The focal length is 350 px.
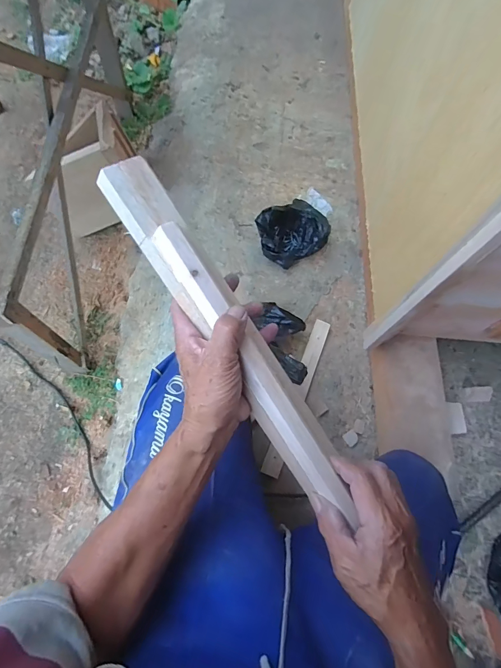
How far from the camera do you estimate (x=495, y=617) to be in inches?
24.58

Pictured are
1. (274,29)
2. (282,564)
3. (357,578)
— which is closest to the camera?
(357,578)

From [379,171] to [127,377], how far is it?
2.424 feet

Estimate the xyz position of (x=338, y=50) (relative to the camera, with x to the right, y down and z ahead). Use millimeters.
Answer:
(299, -959, 1195)

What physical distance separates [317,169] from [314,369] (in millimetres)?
592

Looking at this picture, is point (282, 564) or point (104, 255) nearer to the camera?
point (282, 564)

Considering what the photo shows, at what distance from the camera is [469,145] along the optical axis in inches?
19.16

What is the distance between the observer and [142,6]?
143.5 cm

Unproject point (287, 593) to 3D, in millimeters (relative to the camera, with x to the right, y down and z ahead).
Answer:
(40, 281, 382)

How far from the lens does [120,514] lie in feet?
1.042

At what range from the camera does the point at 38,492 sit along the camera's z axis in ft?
2.442

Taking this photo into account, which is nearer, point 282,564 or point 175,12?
point 282,564

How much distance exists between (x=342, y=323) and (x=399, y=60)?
1.871 feet

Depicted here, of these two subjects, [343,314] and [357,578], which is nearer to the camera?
[357,578]

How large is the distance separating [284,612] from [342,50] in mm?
1526

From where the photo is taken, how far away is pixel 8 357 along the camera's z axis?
0.842 m

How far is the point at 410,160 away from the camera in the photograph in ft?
2.158

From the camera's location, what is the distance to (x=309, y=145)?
1030mm

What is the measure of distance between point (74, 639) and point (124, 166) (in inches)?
15.64

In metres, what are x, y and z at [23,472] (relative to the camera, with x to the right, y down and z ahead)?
(-0.487, 0.297, 0.757)

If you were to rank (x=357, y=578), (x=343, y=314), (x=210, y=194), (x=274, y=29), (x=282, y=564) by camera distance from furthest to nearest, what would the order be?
(x=274, y=29) → (x=210, y=194) → (x=343, y=314) → (x=282, y=564) → (x=357, y=578)

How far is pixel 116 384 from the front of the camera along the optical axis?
0.801 meters

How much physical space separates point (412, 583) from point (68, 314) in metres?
0.892
